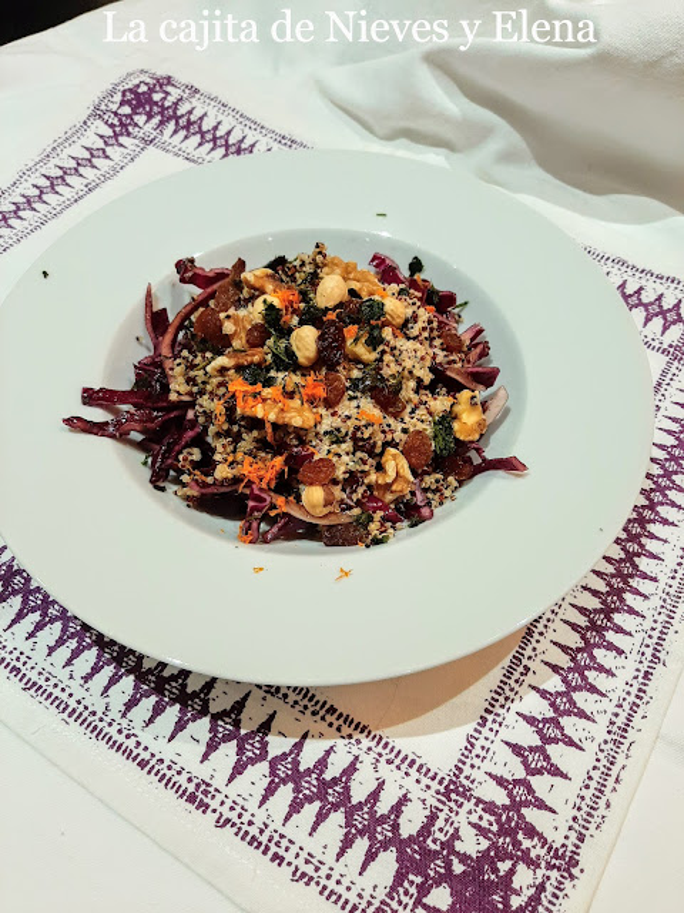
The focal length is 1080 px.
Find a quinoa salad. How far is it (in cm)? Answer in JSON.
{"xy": [308, 397], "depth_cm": 44.4}
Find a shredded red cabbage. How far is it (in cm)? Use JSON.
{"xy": [123, 422], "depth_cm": 44.5}
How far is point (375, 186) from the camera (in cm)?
53.3
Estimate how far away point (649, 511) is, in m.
0.47
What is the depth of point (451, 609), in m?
0.39
